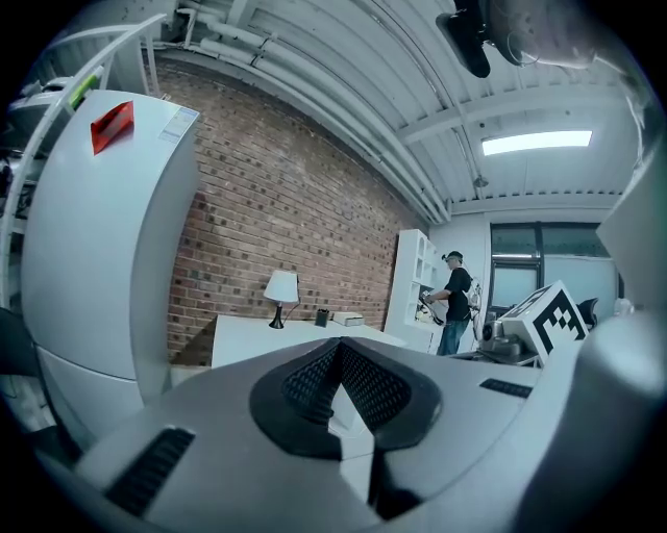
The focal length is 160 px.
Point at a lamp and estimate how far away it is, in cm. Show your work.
Location: (281, 289)
Endpoints: (270, 299), (297, 298)
Apparent size = sqrt((297 - 270)^2 + (299 - 298)^2) = 27 px
True size: about 16.2 cm
Distance from the camera = focal length * true size / apparent size = 160 * 16.2 / 27 = 96.0 cm
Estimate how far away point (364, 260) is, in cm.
167.2
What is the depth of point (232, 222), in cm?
88.3
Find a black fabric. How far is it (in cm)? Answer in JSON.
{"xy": [460, 280], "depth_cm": 150.7}
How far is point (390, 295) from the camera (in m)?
2.051
